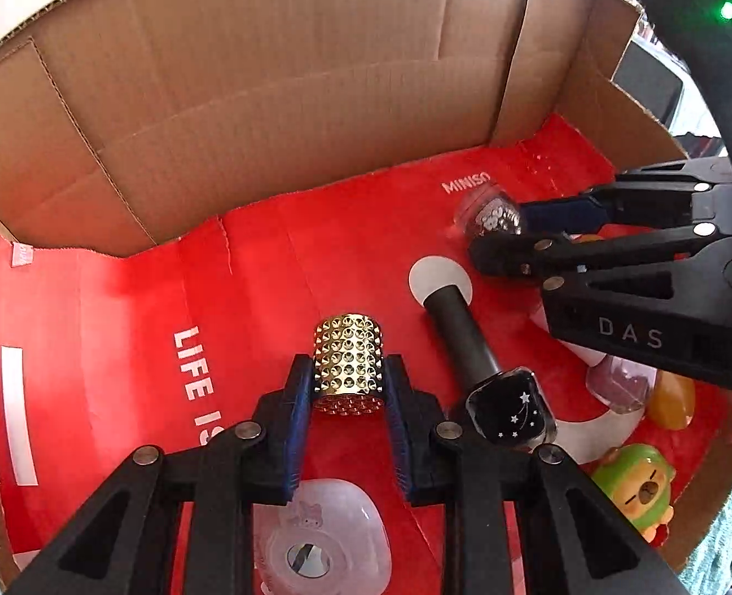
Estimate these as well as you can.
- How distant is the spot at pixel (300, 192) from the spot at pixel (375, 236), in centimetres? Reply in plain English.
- roughly 4.8 cm
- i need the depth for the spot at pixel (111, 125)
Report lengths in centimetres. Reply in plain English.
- Depth: 9.1 cm.
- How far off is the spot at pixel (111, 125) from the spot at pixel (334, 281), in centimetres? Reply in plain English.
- They're about 11.9 cm apart.
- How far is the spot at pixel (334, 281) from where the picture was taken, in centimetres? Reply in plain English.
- Roughly 15.1 cm from the viewpoint.
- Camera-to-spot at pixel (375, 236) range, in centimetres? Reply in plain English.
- It's roughly 16.4 cm from the lens.
